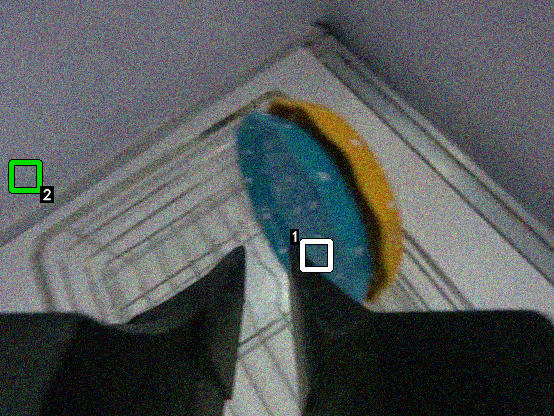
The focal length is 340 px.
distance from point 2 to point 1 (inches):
16.6
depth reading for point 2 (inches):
18.5
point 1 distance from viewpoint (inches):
13.5
